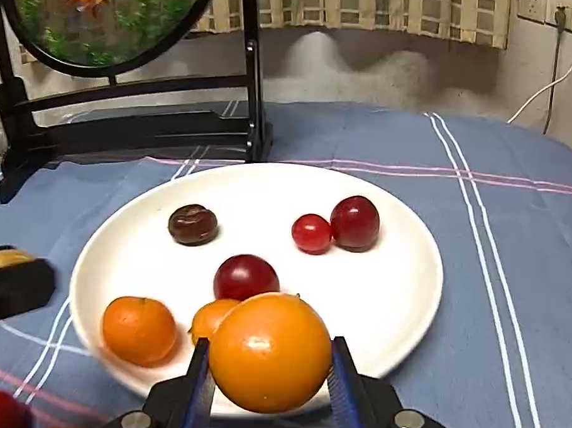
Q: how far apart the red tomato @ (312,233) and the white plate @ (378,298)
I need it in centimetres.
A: 7.0 centimetres.
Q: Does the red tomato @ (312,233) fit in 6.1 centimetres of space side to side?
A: Yes.
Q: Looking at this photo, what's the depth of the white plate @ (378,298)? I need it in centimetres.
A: 25.4 centimetres.
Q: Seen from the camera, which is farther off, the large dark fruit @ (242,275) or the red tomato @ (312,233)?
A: The red tomato.
